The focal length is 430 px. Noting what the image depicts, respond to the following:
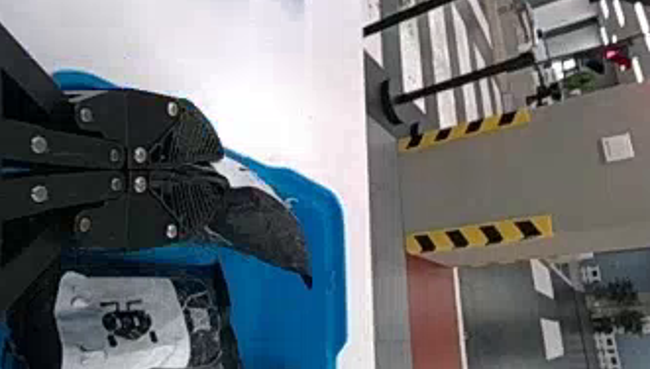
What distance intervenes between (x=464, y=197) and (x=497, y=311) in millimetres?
2201

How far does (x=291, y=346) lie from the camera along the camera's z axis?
32.9cm

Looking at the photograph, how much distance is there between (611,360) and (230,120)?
13667 mm

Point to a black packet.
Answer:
[264,226]

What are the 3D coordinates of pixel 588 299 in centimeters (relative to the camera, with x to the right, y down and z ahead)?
(721.4, 316.3, 1123.2)

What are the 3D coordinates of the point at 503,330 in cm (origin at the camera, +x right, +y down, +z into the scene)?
(172.5, 141.3, 403.3)

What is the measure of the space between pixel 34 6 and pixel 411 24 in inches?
138.96

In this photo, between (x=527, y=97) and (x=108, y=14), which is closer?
(x=108, y=14)

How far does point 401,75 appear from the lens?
2994 mm

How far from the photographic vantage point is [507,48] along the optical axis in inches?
292.48

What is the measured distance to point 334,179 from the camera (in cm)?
51.0

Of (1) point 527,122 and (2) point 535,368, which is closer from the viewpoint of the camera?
(1) point 527,122

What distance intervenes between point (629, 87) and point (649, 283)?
11426 mm

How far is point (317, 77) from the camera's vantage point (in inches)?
20.50

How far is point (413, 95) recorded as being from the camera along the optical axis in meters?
2.671

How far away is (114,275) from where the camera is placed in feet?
0.799

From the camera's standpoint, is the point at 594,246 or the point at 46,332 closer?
the point at 46,332

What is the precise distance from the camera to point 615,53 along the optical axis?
6439mm
